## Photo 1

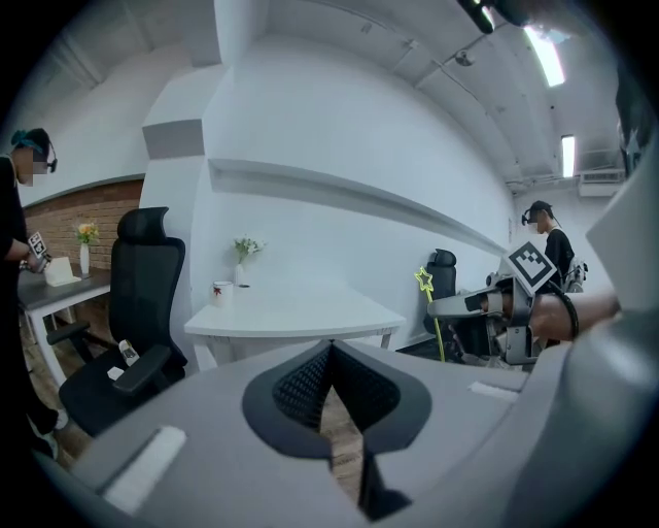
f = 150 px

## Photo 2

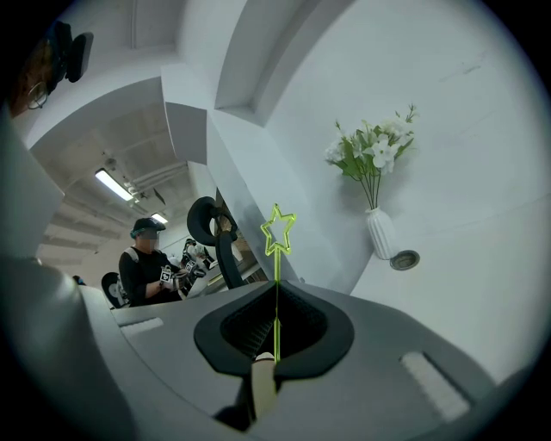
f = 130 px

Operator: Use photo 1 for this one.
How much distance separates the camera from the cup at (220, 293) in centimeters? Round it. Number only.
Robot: 49
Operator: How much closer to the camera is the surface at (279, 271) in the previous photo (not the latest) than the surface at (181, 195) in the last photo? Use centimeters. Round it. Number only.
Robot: 248
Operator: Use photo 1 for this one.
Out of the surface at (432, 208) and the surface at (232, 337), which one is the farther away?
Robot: surface at (432, 208)
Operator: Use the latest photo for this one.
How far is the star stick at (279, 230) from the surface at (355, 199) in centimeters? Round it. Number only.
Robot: 25
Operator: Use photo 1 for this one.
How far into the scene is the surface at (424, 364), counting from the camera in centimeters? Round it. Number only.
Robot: 7
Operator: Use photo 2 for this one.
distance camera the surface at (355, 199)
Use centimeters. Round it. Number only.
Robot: 34
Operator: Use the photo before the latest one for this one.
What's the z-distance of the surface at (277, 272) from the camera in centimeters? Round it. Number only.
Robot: 97
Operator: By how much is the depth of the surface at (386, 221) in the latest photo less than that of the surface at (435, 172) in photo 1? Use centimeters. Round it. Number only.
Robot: 96
